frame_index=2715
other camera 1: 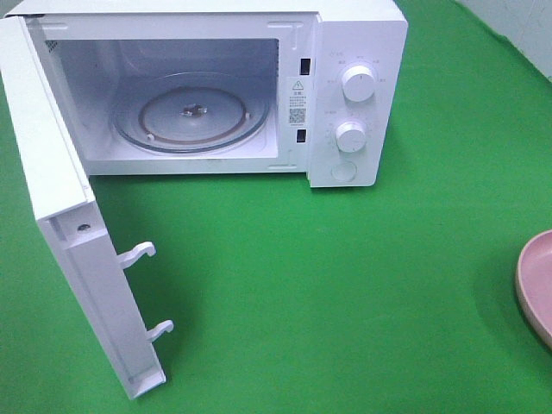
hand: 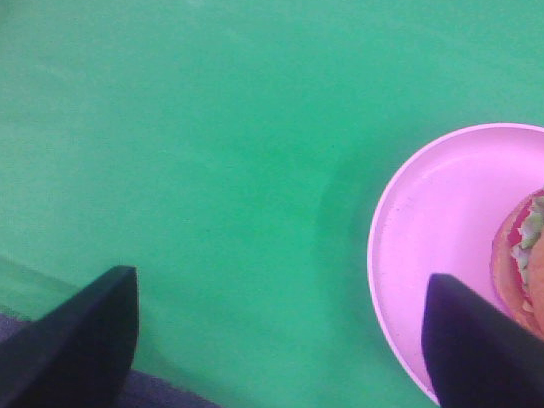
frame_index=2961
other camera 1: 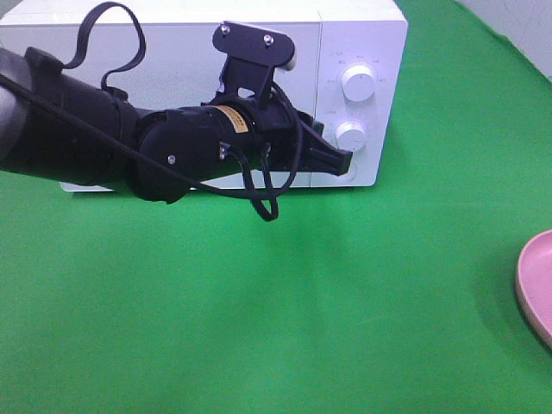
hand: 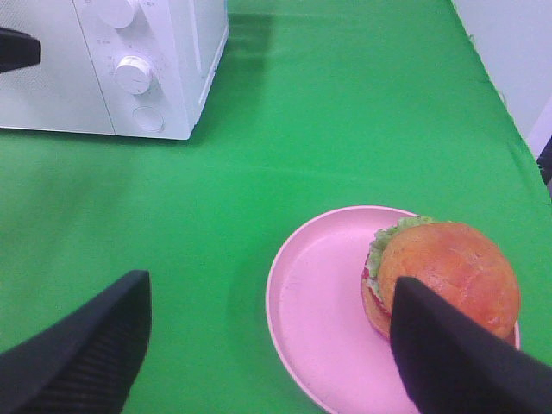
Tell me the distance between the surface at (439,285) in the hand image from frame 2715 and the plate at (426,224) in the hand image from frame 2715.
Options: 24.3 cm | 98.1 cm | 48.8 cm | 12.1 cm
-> 24.3 cm
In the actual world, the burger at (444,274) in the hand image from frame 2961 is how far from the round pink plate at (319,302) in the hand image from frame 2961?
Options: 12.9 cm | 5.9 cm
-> 12.9 cm
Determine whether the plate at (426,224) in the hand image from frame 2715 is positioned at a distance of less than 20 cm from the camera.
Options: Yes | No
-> No
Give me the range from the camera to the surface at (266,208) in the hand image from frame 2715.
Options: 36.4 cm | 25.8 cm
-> 36.4 cm
